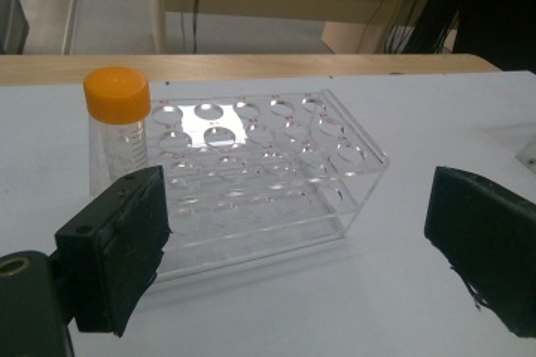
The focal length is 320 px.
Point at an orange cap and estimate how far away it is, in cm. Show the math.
Pixel: (115, 85)
Edges: (116, 67), (116, 124)
Span in the image = 124 - 67 = 57 px
Real span ~ 2.0 cm
Depth = focal length * real span / span in the image = 320 * 2.0 / 57 = 11.2 cm
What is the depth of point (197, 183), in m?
0.151
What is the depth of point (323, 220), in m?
0.233
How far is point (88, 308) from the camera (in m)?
0.066
